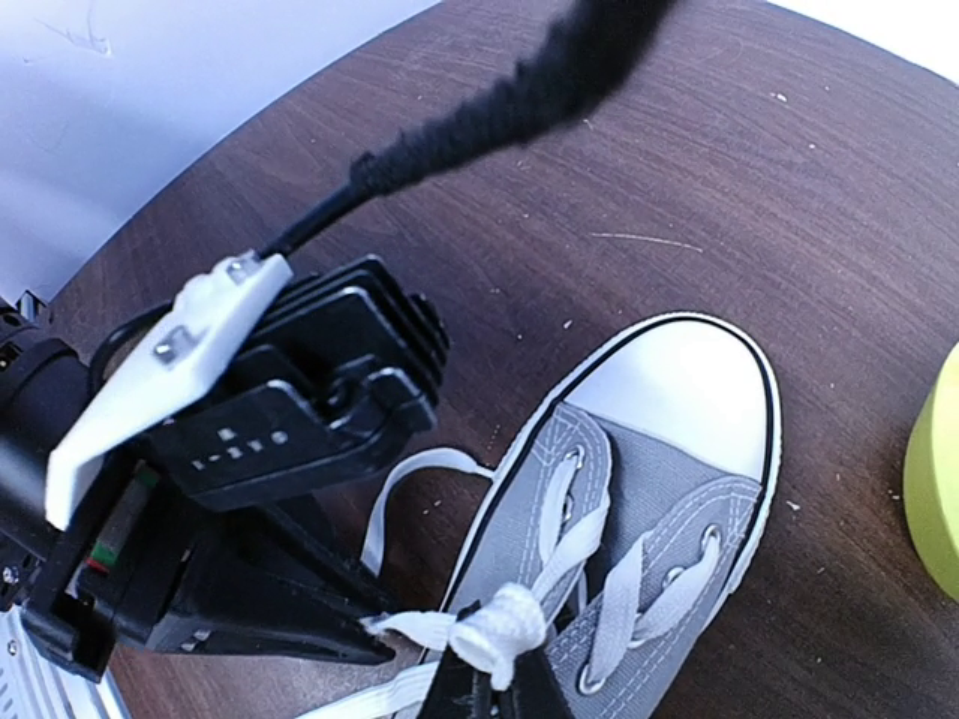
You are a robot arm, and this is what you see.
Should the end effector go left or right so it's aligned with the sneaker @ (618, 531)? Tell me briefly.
Easy: right.

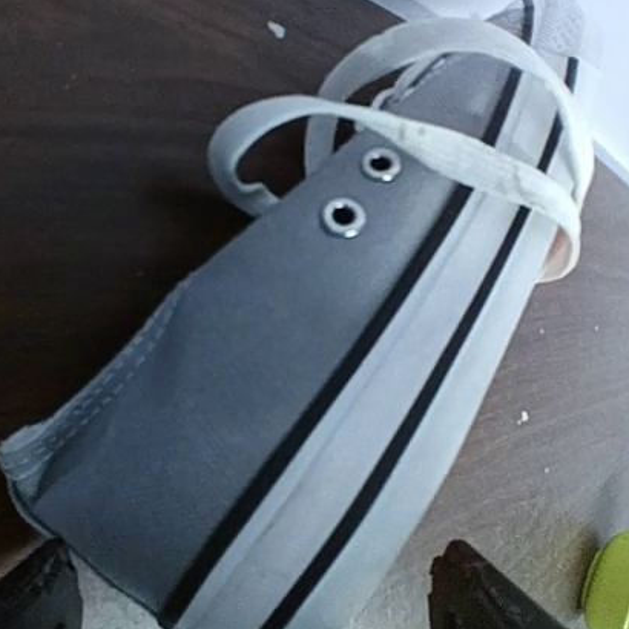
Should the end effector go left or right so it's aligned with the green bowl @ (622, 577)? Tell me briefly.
Easy: right.

